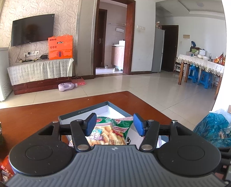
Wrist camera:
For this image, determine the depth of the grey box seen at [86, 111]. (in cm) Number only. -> 31.5
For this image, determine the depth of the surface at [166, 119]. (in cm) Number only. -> 34.0
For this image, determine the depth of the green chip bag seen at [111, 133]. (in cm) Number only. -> 18.2
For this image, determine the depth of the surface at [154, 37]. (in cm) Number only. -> 284.2
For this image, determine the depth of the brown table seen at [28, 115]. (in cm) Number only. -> 29.5
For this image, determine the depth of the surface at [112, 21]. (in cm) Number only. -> 320.0
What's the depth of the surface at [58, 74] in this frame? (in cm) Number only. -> 160.8
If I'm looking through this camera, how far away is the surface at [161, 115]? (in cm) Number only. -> 36.6
